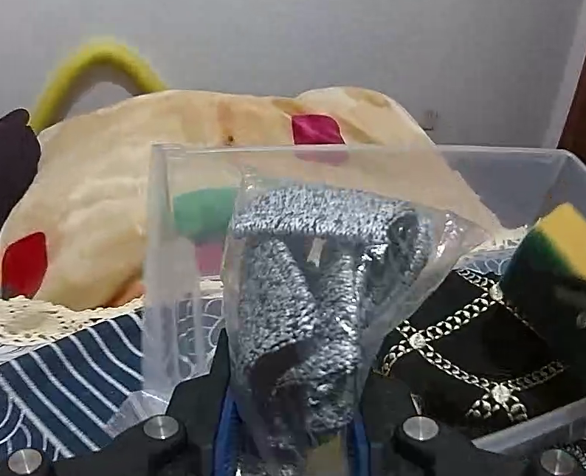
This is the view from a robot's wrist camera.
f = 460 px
| distance camera to pixel (537, 232) | 155 mm |
| lens-to-pixel (426, 116) distance | 1837 mm |
| pixel (9, 258) distance to camera | 473 mm |
| depth of pixel (472, 0) | 1548 mm |
| pixel (546, 469) camera range | 63 mm |
